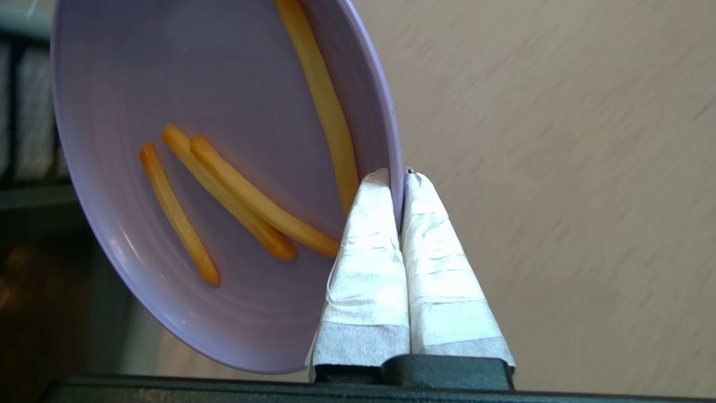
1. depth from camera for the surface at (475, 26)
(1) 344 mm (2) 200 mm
(2) 200 mm
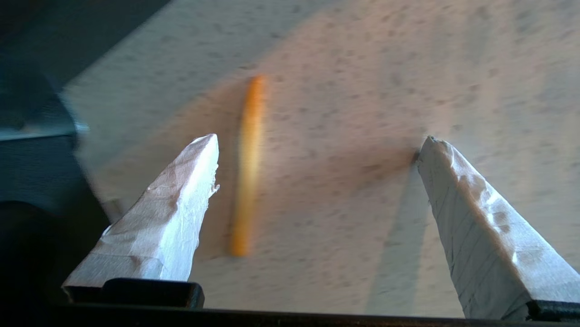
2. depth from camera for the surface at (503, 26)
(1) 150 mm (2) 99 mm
(2) 99 mm
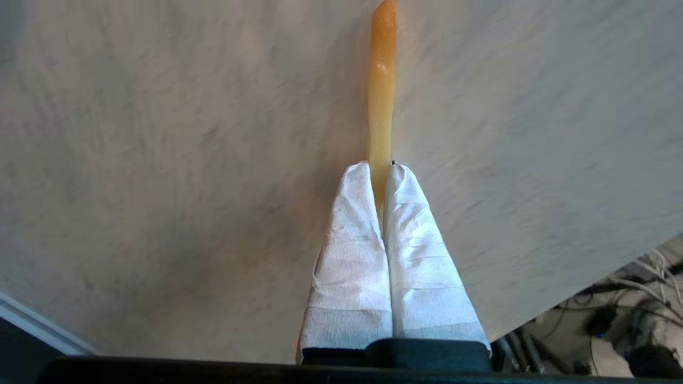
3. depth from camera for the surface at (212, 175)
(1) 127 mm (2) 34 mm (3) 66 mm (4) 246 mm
(1) 127 mm
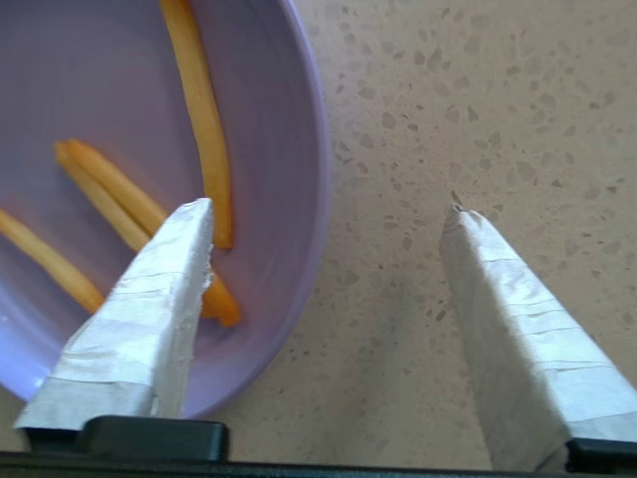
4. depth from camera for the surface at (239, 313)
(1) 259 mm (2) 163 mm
(2) 163 mm
